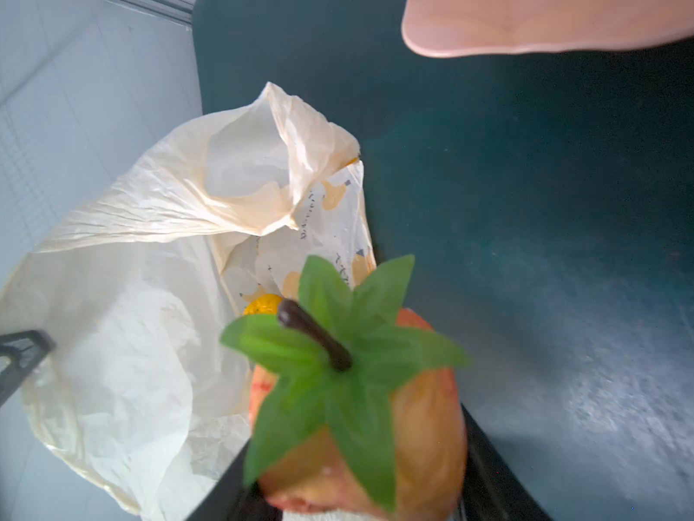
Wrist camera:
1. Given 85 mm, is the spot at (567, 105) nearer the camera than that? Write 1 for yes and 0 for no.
0
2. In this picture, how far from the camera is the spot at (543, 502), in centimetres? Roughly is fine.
18 cm.
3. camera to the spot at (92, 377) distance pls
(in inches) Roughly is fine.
It's 8 in away.
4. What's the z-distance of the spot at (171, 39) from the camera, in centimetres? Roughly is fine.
Looks like 61 cm.
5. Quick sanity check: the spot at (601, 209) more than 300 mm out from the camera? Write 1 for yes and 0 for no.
0
